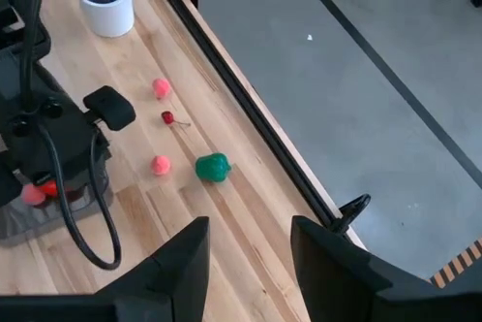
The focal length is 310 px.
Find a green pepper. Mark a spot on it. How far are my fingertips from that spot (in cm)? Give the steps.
Where the fingertips would meet: pixel (255, 229), depth ≈ 10.9 cm
Green pepper: pixel (213, 168), depth ≈ 51.0 cm
Forward = object depth − fingertip depth = 51.0 − 10.9 = 40.1 cm
Right of the fingertips ≈ -2.9 cm
Down from the fingertips ≈ -3.0 cm
Straight-line distance = √(forward² + right² + down²) = √(40.1² + (-2.9)² + (-3.0)²) = 40.3 cm
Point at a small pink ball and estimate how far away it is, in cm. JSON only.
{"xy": [162, 164], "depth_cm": 51.8}
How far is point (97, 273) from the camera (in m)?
0.466
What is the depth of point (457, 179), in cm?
164.0
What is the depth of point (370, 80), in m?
1.821
